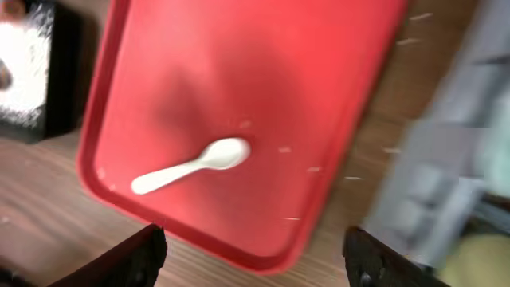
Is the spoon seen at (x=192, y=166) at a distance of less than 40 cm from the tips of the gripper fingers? Yes
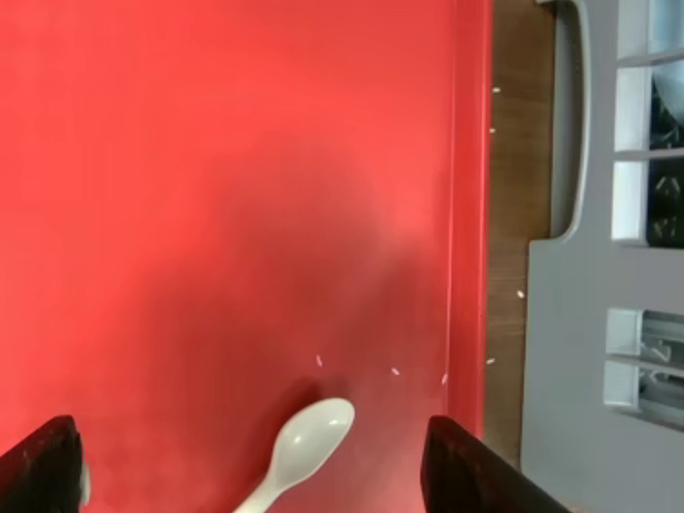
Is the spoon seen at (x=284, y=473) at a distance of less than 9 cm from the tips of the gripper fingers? No
